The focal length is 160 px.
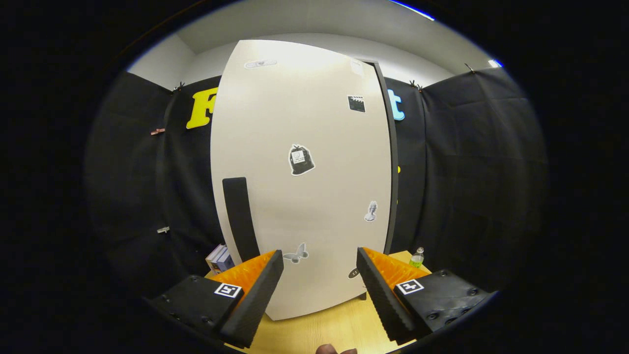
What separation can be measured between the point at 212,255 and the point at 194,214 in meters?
0.362

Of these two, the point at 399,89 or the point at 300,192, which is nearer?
the point at 300,192

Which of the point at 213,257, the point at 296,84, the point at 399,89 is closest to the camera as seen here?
the point at 296,84

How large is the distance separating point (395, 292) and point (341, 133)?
25.3 cm

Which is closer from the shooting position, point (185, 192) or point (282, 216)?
point (282, 216)

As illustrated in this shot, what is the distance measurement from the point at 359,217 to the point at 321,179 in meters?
0.114

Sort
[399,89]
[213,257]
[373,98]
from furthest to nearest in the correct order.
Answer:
[399,89] → [213,257] → [373,98]

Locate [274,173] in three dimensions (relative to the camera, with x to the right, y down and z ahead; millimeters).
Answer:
(-62, -16, 222)

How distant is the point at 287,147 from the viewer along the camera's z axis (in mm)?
225

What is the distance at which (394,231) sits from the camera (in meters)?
0.859

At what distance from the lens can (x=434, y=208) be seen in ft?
2.590

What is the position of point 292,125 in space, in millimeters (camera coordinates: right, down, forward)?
(-39, -98, 223)

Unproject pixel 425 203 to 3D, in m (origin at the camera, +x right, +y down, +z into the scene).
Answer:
(0.657, 0.140, 0.827)

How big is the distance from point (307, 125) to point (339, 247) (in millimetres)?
252

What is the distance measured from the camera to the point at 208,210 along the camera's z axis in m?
0.635

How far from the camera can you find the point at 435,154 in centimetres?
77.5

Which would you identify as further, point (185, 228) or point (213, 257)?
point (185, 228)

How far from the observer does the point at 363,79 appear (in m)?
0.261

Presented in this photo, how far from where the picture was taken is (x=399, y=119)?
770mm

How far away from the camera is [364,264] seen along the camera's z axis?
0.388 ft

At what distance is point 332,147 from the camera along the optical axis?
0.251m

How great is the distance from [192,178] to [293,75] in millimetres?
722

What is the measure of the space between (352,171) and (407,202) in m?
0.752
